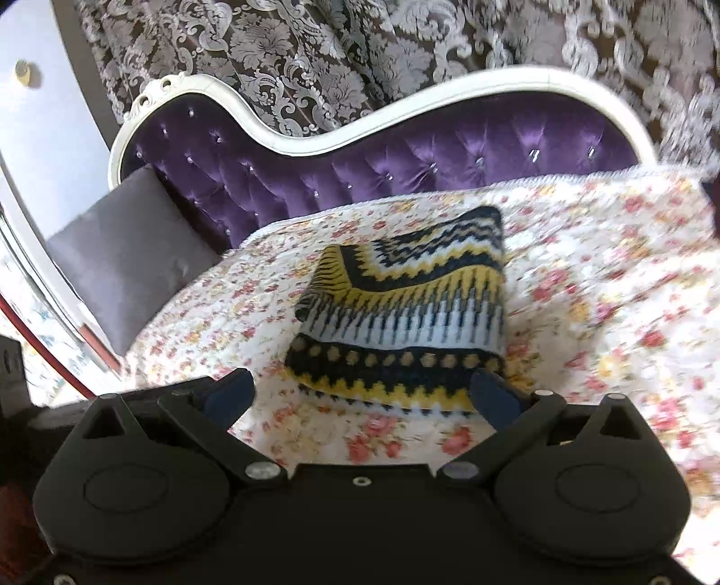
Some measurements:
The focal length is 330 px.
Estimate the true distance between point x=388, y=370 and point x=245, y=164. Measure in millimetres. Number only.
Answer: 711
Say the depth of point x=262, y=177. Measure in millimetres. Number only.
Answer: 772
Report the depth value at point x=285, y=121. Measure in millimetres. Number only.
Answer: 706
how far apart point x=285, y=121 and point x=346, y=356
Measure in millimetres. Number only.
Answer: 648
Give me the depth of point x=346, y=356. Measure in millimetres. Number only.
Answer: 292
